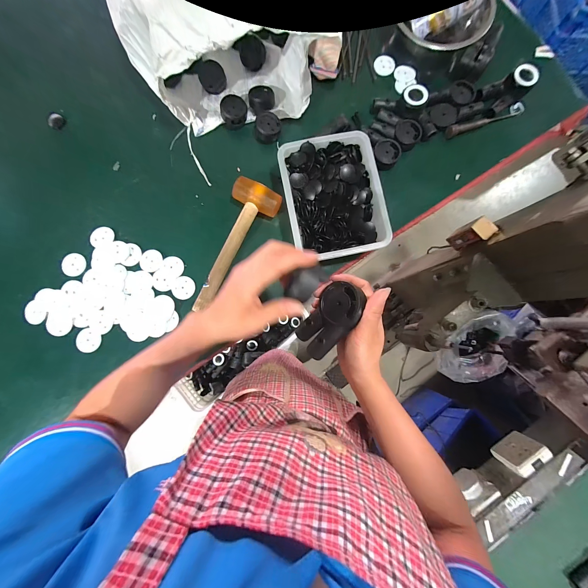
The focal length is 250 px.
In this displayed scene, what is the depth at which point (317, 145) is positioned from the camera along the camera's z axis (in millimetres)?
481

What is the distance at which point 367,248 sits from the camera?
45.8 cm

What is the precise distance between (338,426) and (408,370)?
3.585 feet

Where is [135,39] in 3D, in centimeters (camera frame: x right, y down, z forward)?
(-28.6, -45.9, 44.9)

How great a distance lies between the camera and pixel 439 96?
0.526 m

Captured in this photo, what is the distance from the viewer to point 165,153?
0.542m

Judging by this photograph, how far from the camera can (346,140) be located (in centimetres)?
48.1

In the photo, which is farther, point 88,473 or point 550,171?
point 550,171

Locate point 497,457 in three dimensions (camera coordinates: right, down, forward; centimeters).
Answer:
(50.1, 40.2, 61.2)

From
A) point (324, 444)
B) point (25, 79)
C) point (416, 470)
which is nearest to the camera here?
point (324, 444)

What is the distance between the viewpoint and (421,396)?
1248 mm

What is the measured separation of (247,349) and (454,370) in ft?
2.447

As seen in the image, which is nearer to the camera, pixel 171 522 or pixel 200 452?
pixel 171 522

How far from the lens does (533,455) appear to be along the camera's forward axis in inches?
21.81

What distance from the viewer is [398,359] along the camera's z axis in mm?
1317

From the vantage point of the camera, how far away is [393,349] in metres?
1.322

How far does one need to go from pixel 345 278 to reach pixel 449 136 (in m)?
0.464

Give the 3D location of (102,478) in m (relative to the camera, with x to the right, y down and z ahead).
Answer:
(-0.169, 0.163, 0.219)

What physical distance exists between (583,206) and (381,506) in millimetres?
523

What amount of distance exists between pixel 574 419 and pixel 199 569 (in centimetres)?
35.4

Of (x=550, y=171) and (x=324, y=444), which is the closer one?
(x=324, y=444)

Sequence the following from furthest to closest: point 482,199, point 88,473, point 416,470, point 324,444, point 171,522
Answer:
point 482,199
point 416,470
point 324,444
point 88,473
point 171,522

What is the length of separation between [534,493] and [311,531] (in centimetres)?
69.4
